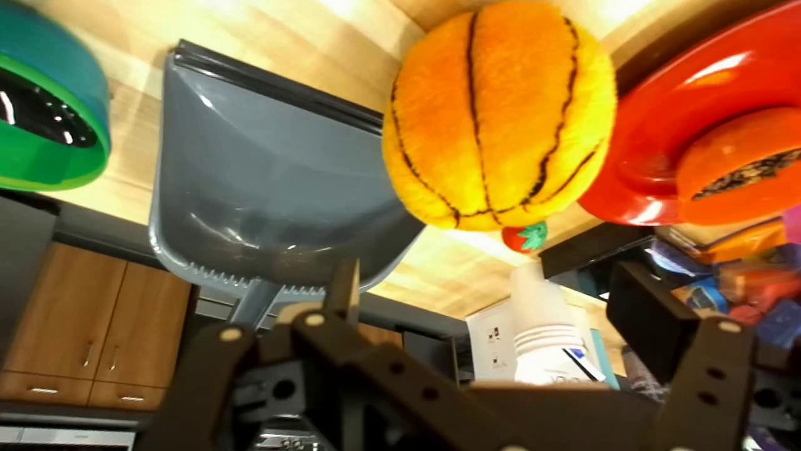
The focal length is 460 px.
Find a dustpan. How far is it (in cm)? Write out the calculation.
Location: (276, 169)
Edges: (159, 150), (412, 244)
Span in pixels = √((412 - 159)² + (244 - 150)²) = 270 px
Real span ≈ 21.6 cm
Distance from the camera = focal length × real span / span in pixels = 460 × 21.6 / 270 = 36.8 cm
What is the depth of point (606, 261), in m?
0.497
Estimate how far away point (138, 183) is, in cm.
38.4
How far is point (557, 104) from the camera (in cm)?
22.0
